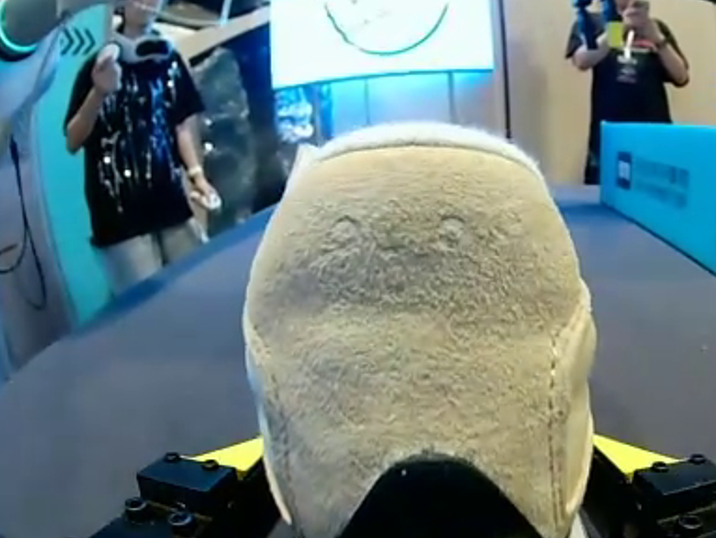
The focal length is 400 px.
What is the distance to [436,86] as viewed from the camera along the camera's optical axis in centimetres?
177.1

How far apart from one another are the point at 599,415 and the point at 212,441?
184mm

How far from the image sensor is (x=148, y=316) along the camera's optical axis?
33.9 centimetres

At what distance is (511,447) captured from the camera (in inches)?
1.94

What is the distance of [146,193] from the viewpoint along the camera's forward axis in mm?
1135

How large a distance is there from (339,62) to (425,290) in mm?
1909

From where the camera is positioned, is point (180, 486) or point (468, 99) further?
point (468, 99)

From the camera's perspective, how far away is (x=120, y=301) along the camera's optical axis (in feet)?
1.294

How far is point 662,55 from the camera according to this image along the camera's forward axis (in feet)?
3.753

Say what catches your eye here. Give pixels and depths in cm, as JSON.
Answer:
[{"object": "grey shoe", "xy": [417, 305], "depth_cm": 5.3}]

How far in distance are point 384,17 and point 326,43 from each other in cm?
29.7

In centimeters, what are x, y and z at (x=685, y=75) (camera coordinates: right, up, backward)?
(139.3, 93.2, -115.1)

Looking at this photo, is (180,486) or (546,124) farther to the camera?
(546,124)

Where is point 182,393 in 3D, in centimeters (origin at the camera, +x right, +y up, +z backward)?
(-10.9, -7.1, -21.3)

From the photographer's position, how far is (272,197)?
7.799ft

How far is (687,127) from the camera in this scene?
0.283 metres

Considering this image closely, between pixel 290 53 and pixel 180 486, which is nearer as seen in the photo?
pixel 180 486

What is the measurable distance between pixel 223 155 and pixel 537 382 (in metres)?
2.651
